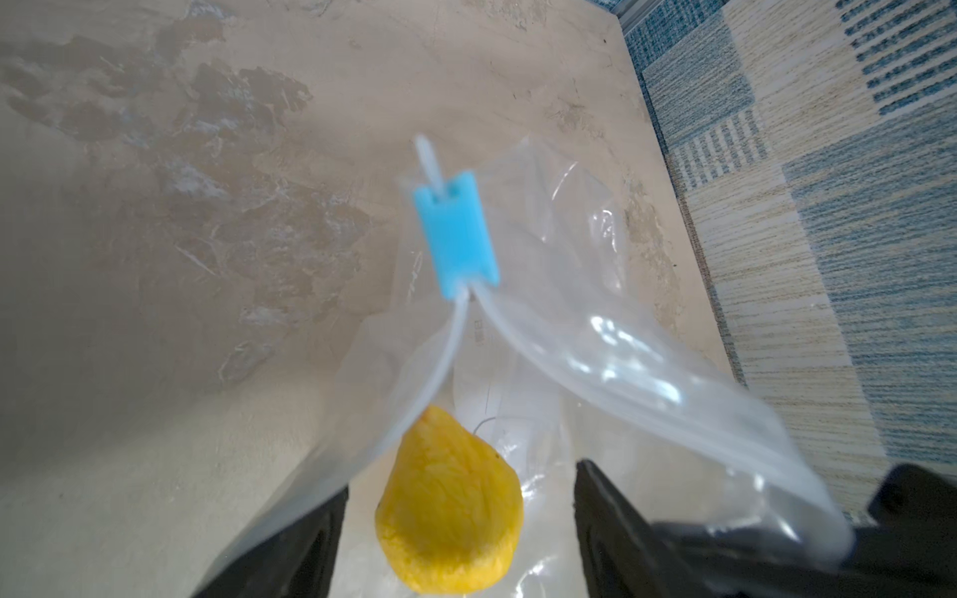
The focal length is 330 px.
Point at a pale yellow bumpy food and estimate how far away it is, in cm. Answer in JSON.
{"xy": [450, 505], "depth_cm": 11.4}
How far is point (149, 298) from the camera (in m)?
0.153
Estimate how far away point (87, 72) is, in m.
0.158
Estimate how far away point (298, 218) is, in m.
0.195
